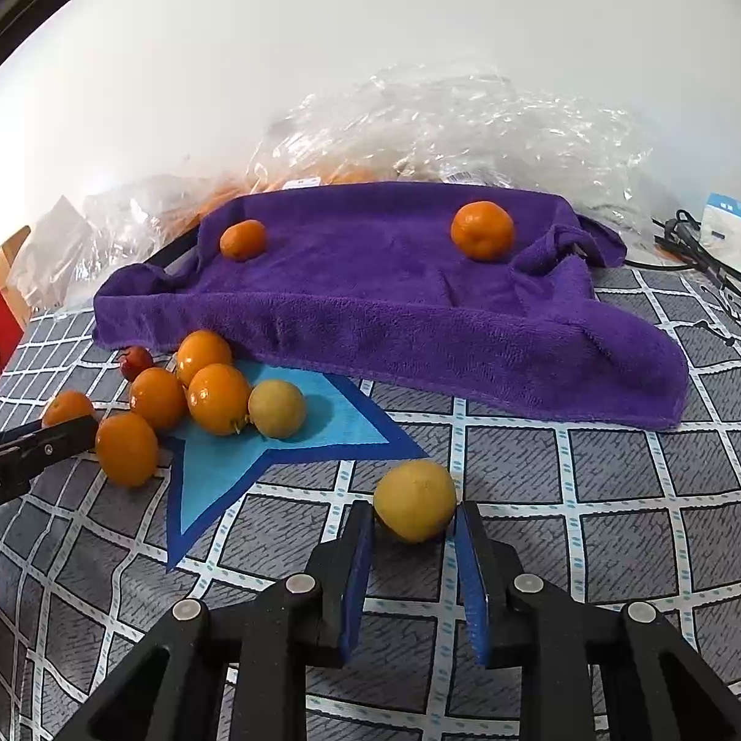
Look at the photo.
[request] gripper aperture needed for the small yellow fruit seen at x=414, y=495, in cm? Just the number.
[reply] 2.5
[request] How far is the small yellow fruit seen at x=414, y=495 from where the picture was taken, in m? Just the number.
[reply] 0.112
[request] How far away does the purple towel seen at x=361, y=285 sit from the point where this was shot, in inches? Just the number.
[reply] 8.8
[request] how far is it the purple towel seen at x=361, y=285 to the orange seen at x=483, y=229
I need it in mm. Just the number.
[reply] 85
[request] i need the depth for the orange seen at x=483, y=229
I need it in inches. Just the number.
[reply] 8.5
